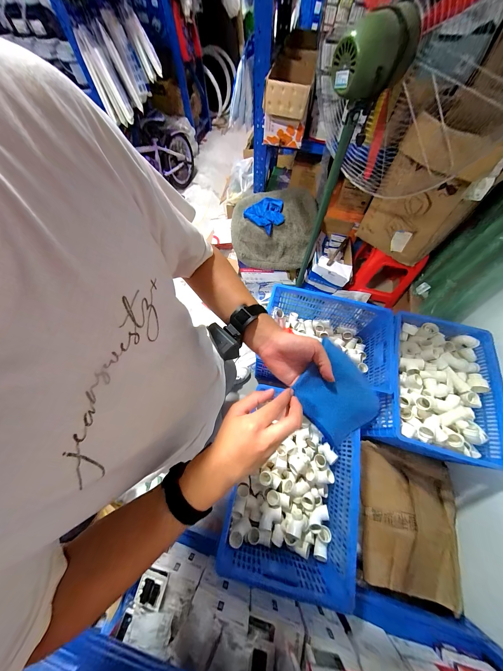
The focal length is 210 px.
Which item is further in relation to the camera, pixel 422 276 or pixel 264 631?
pixel 422 276

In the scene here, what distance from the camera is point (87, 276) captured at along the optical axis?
0.171m

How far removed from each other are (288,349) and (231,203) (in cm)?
164.2

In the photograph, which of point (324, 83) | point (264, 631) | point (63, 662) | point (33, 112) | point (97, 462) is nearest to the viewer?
point (33, 112)

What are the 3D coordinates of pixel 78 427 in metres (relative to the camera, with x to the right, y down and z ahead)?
(-0.147, 0.078, 0.181)

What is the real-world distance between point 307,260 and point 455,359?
3.144ft

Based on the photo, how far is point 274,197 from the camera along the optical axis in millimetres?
1299

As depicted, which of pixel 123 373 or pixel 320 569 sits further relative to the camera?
pixel 320 569

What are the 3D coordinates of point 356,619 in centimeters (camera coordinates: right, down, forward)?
(38.5, 104.4, 78.3)

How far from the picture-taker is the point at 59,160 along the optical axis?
15.2 centimetres

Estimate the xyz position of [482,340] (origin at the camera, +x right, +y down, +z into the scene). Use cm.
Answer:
(111.7, 2.5, 102.7)

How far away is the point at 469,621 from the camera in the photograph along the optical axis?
0.799 metres

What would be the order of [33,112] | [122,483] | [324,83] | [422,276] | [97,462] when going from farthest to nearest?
[422,276] → [324,83] → [122,483] → [97,462] → [33,112]

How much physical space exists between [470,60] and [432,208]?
0.422 metres

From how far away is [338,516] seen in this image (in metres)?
0.928

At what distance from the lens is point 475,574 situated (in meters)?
0.876

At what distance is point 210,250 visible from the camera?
365mm

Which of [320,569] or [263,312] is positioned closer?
[263,312]

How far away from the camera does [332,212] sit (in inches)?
58.45

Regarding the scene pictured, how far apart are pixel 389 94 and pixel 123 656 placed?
4.771 feet

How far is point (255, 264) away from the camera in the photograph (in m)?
1.468

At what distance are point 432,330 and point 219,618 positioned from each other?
1.418 meters

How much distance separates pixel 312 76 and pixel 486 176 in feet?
2.468
